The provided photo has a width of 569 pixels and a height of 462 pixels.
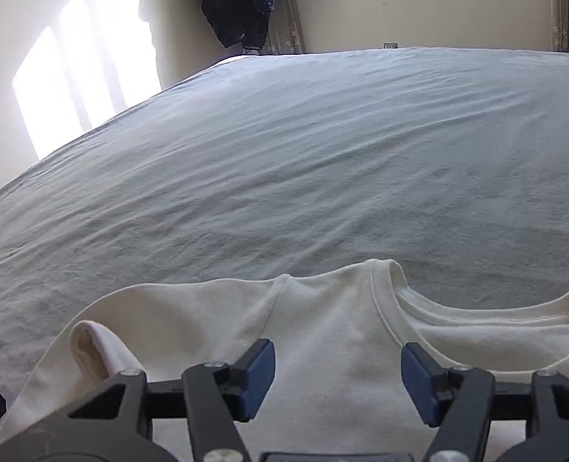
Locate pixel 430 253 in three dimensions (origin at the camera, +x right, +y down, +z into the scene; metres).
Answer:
(0.108, 0.016, 0.272)

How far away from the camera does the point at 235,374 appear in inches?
3.89

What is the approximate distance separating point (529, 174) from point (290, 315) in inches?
11.31

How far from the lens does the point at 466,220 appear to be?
0.29 meters

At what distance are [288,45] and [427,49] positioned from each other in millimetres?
1491

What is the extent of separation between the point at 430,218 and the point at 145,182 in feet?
1.34

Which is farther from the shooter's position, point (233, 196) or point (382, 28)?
point (382, 28)

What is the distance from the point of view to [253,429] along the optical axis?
17.9cm

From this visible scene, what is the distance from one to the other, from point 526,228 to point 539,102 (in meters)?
0.41

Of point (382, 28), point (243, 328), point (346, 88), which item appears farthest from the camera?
point (382, 28)

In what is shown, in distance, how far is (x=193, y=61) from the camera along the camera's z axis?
219.2 centimetres

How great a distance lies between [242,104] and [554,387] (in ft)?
2.75

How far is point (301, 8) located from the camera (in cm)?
226.2

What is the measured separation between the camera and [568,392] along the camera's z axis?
0.207 ft

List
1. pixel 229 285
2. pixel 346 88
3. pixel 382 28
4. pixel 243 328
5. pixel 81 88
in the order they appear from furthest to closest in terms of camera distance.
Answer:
pixel 382 28, pixel 81 88, pixel 346 88, pixel 229 285, pixel 243 328

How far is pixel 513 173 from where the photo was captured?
0.34m

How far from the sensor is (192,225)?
0.40m

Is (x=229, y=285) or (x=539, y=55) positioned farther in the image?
(x=539, y=55)

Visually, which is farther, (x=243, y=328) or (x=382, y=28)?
(x=382, y=28)

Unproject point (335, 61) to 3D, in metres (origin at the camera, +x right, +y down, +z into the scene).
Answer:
(0.145, -0.534, 1.123)

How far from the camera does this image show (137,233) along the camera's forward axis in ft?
1.34

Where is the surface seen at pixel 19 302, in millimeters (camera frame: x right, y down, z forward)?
(-300, 73, 351)

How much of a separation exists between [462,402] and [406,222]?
0.835ft
